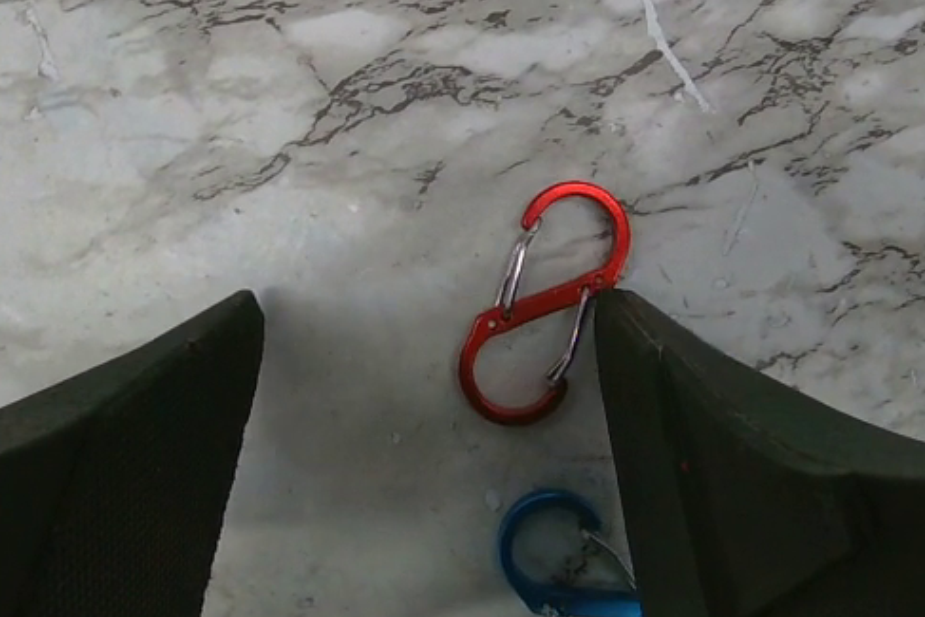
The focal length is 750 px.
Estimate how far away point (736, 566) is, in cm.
7.5
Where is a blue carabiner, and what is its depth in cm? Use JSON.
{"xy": [547, 598], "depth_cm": 14.8}
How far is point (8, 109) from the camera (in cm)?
15.4
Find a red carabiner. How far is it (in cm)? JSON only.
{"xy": [509, 314], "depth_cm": 15.2}
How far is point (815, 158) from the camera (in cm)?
15.4
